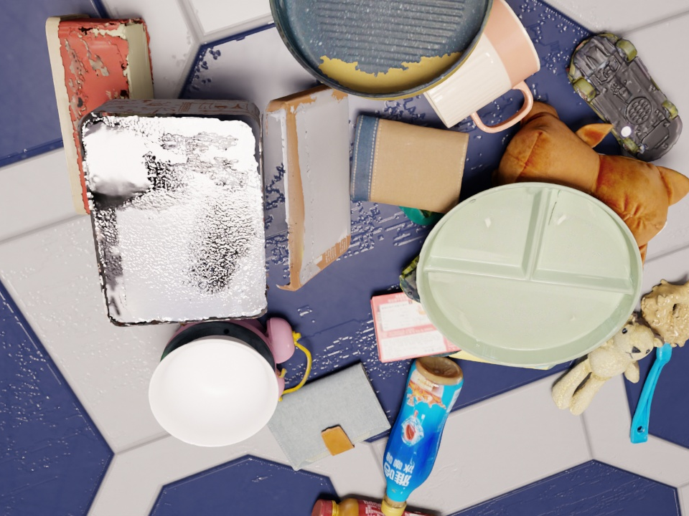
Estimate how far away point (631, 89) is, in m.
0.69
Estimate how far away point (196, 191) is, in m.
0.51
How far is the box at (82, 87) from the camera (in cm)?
58.7
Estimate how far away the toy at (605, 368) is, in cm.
82.4
